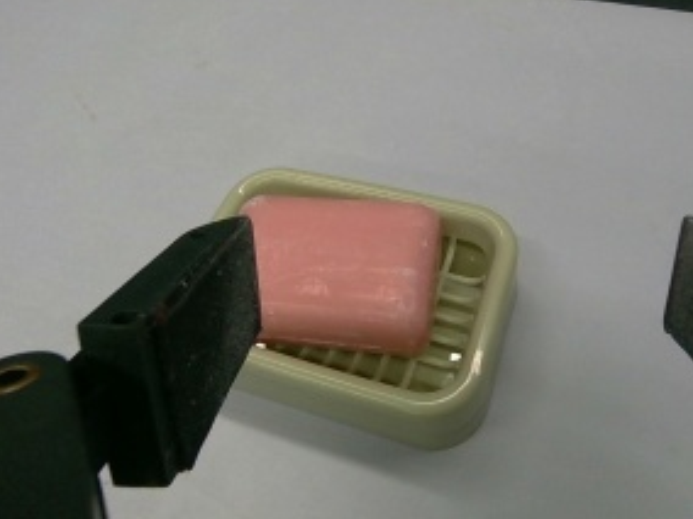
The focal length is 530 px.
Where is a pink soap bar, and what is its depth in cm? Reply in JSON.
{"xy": [350, 252], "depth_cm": 18.2}
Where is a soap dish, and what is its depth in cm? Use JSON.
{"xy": [413, 400], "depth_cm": 16.4}
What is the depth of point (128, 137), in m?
0.299
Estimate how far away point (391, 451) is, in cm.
18.6
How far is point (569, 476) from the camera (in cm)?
17.7
